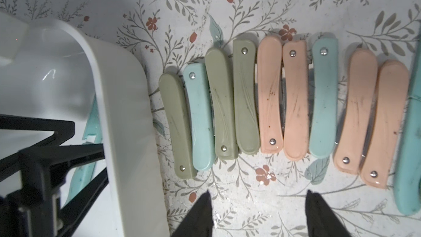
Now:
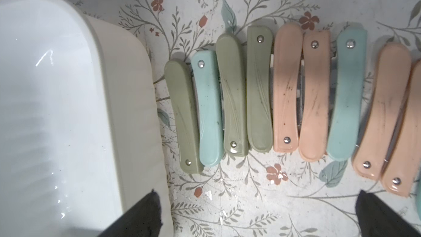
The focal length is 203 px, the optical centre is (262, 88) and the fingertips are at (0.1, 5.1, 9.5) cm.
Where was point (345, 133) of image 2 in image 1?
[324, 132]
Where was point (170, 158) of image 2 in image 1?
[165, 166]
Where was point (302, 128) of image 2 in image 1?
[285, 130]
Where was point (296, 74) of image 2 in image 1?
[278, 80]
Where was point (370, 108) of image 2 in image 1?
[345, 108]
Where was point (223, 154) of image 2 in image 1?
[215, 158]
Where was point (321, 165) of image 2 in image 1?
[305, 163]
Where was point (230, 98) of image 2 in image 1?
[219, 105]
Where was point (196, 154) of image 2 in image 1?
[190, 160]
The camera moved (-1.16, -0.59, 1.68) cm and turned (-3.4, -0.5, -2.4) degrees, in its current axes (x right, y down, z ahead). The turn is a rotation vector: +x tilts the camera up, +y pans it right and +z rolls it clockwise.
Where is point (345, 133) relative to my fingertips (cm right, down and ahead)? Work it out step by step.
In image 1: (324, 132)
Lens distortion: small
With the camera's turn undone = (324, 132) rotated by (3.4, 0.5, 2.4) degrees = (324, 122)
Disparity in x = 324 - 345 = -21 px
Pixels from centre = 324 - 262 = 62 px
Depth = (focal length * move right - pixels from centre * move ahead) / disparity = (203 * (-1.16) - 62 * 1.68) / (-21) = (-235.48 - 104.16) / (-21) = -339.64 / (-21) = 16.2 cm
Right of the camera ≈ 6.6 cm
Down from the camera ≈ 3.3 cm
From the fingertips = (right, down, depth) - fingertips = (6.6, 3.3, 16.2) - (0.1, 5.1, 9.5) = (6.5, -1.8, 6.7) cm
If I closed now, would that point be between the fingertips? no
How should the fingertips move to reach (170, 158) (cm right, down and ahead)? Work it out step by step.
In image 1: (165, 166)
Lens distortion: small, but non-square pixels can throw off triangulation
Depth ≈ 20.1 cm
Right of the camera ≈ -9.1 cm
Down from the camera ≈ 6.5 cm
From the fingertips = (right, down, depth) - fingertips = (-9.1, 6.5, 20.1) - (0.1, 5.1, 9.5) = (-9.2, 1.4, 10.6) cm
If I closed now, would that point be between the fingertips? no
